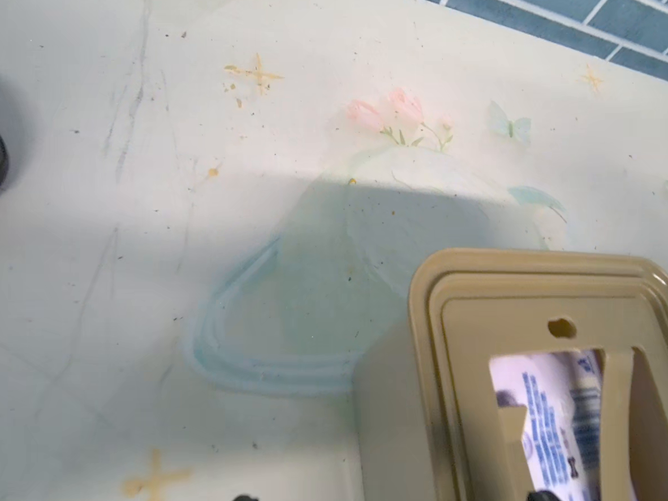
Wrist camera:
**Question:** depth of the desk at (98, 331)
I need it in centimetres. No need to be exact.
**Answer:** It's 18 centimetres away.

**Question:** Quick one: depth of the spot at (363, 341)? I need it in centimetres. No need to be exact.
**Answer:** The spot at (363, 341) sits about 20 centimetres away.

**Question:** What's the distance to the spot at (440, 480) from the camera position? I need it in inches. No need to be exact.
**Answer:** 4 inches from the camera.

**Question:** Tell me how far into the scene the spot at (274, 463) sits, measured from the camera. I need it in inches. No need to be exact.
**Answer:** I'd estimate 7 inches.

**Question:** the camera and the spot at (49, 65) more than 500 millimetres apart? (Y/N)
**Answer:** N

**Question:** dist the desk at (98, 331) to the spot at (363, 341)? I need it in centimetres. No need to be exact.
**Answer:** They're about 12 centimetres apart.

